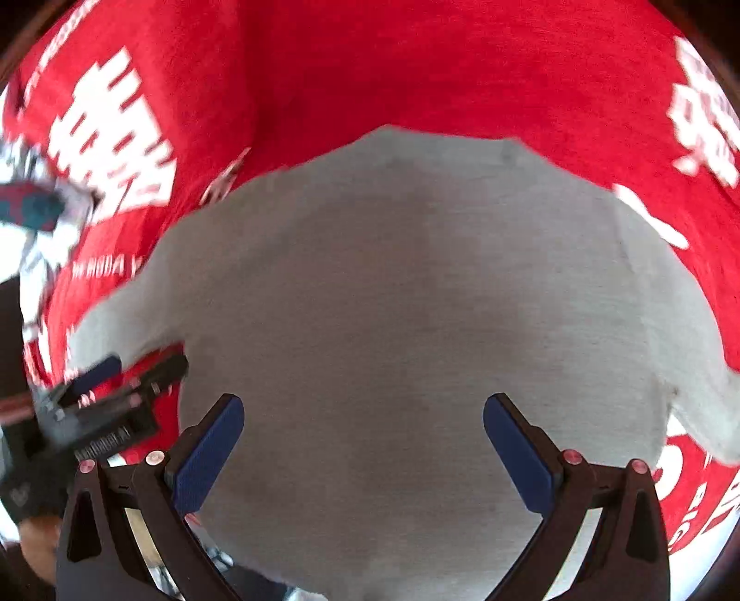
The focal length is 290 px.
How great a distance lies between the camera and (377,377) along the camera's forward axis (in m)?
0.185

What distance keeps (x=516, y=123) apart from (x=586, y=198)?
0.091m

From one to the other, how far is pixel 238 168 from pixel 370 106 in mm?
169

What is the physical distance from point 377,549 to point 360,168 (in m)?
0.300

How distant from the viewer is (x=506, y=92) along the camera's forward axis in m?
0.162

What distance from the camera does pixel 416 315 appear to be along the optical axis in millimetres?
185

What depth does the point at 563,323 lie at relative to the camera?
16.0 cm

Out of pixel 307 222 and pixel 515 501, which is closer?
pixel 515 501

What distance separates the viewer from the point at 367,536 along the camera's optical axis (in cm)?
15.7

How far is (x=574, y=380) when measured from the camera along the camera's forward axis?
15.0 cm

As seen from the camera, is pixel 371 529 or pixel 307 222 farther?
pixel 307 222

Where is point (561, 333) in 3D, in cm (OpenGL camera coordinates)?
(13.4, -1.4, -15.9)

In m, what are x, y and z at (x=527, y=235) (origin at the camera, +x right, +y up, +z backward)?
(0.120, 0.057, -0.180)

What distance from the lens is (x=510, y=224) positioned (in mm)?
184

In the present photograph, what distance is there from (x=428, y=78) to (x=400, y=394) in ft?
0.803

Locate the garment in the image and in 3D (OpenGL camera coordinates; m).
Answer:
(407,287), at (0.029, 0.017, -0.190)

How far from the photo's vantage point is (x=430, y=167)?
20.7cm

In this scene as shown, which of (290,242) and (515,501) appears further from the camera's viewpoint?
(290,242)
